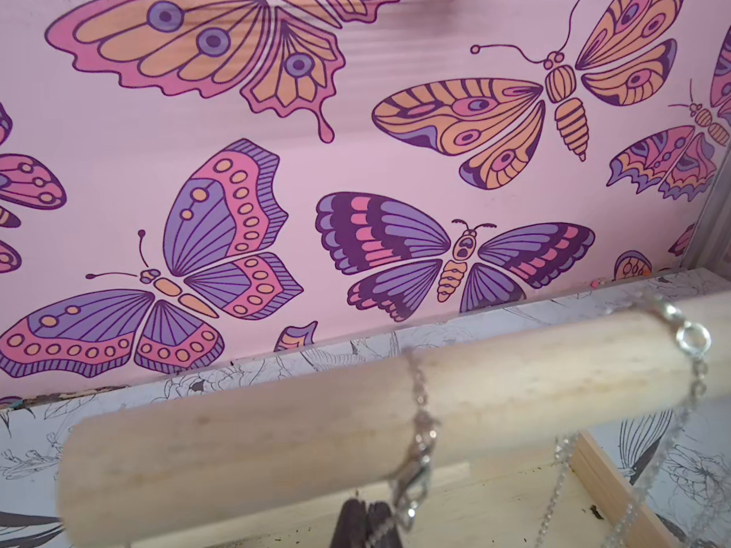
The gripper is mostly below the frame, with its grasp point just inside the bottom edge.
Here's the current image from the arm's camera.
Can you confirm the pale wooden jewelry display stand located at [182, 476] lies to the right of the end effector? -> no
